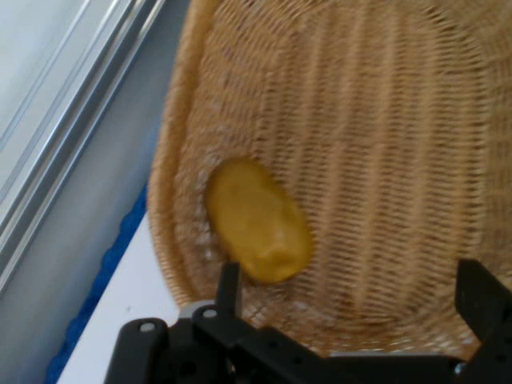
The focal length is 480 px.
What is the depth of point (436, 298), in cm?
33.1
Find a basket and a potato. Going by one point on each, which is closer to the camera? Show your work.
Basket: at (383, 143), depth ~ 37.0 cm
Potato: at (258, 218), depth ~ 31.8 cm
Compare the depths: 31.8 < 37.0
Answer: potato
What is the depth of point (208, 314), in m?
0.129
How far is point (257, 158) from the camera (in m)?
0.382
